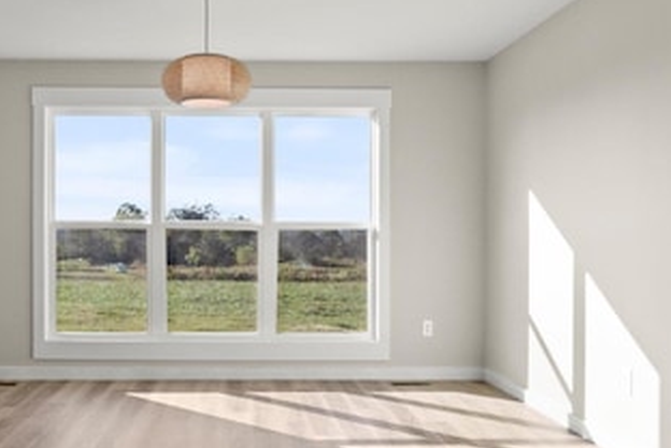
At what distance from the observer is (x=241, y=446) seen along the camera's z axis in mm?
4452

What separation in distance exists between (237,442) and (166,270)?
2329 millimetres

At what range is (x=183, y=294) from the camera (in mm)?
6569

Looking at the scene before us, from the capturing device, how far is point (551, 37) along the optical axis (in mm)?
5388

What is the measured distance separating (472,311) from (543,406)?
1.35 m

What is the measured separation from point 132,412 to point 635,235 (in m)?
3.23

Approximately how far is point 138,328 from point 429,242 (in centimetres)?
249

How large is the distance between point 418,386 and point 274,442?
6.80 feet

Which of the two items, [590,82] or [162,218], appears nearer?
[590,82]

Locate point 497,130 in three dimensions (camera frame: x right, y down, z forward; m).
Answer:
(1.25, -0.74, 6.45)

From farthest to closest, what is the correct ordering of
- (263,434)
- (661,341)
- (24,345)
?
(24,345)
(263,434)
(661,341)

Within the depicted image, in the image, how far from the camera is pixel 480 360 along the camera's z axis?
676cm

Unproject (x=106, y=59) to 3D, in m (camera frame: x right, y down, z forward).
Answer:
(-1.86, -1.33, 6.33)

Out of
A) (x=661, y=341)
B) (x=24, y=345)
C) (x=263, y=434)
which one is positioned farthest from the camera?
(x=24, y=345)

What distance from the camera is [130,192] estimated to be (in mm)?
6534

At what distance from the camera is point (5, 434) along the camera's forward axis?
181 inches

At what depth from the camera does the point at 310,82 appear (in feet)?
21.6

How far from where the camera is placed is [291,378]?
257 inches

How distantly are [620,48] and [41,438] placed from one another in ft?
12.7

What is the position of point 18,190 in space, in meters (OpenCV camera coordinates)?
(-2.58, -0.27, 6.31)

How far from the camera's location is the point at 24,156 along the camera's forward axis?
249 inches

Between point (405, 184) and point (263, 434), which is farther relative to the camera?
point (405, 184)

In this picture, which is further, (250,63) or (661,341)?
(250,63)
